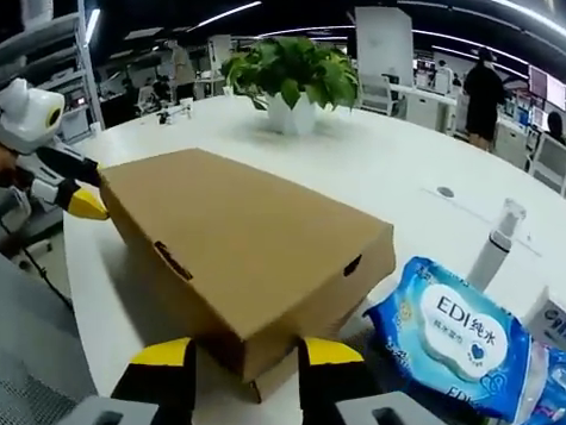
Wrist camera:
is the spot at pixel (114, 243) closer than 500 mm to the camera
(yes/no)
Yes.
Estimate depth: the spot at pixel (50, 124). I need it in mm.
177 mm.
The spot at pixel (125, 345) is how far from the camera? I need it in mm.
181 mm.
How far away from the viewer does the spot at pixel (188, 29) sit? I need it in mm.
4809 mm.
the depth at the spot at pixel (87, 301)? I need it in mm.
218 mm.
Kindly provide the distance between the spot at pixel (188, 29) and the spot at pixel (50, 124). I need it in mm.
6831 mm.
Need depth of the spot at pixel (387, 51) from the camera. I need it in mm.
4157 mm.
